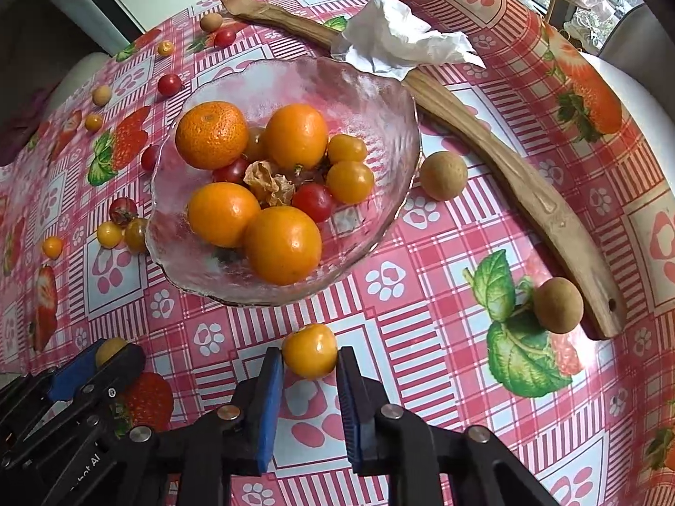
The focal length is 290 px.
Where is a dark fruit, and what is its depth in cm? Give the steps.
Position in the image: (313, 197)
Endpoints: (298, 189), (332, 212)
Apparent span = √((332 - 298)² + (212 - 189)²) = 41 px
Actual span ≈ 1.9 cm
Depth = focal length · actual span / apparent span = 290 · 1.9 / 41 = 13.4 cm
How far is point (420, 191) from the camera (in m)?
0.142
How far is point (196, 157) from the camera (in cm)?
12.3
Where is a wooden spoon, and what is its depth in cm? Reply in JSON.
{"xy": [551, 216], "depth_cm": 11.3}
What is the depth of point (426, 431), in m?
0.065
